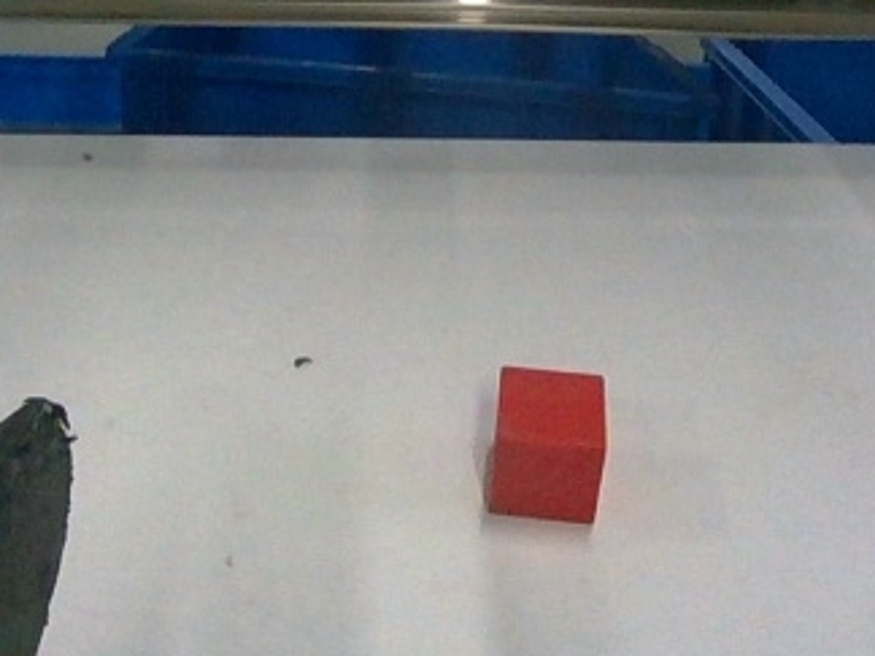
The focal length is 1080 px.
<question>Any idea how wide the magnetic block is (centimetres)?</question>
<answer>3.3 centimeters</answer>
